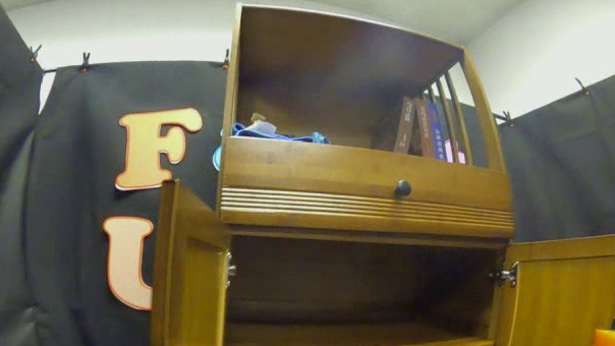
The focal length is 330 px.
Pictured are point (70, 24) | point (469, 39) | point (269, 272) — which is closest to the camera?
point (269, 272)

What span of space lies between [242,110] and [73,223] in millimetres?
667

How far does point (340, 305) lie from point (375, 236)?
392 mm

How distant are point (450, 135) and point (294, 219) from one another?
1.886 ft

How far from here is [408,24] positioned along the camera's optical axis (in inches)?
91.20

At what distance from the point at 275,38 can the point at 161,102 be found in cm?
50.2

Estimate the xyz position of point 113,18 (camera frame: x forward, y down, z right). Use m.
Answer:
(1.715, -1.290, -1.193)

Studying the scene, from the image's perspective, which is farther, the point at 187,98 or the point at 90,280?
the point at 187,98

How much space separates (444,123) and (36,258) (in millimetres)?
1264

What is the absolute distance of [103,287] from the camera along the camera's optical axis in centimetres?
78.3

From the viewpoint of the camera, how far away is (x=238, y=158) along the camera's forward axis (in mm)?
483

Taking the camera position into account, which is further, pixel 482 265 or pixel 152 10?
pixel 152 10

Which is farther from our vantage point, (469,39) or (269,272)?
(469,39)

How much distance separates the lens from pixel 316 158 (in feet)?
1.659

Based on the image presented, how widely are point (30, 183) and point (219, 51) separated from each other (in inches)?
37.35

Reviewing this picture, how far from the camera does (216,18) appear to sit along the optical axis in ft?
6.232

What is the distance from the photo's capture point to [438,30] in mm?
2297

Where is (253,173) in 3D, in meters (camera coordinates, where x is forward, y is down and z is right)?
(0.477, 0.000, -0.080)

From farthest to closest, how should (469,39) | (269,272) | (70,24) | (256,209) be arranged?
(469,39), (70,24), (269,272), (256,209)

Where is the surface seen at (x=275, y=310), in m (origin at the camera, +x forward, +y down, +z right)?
(0.726, 0.380, -0.069)

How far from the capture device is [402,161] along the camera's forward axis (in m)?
0.533

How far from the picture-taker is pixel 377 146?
0.953 meters

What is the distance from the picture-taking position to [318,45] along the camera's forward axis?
2.716 ft
